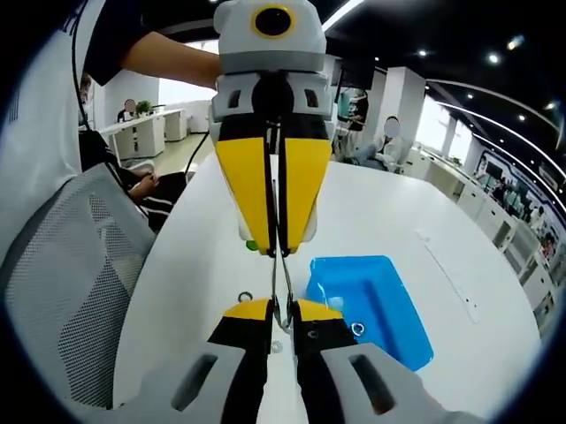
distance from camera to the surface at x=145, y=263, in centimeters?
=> 22.1 cm
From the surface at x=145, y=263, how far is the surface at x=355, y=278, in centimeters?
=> 31.8 cm
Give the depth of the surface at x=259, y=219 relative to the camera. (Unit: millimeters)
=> 80 mm
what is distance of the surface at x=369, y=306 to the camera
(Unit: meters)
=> 0.222 m
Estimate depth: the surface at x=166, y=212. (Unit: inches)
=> 26.7 in
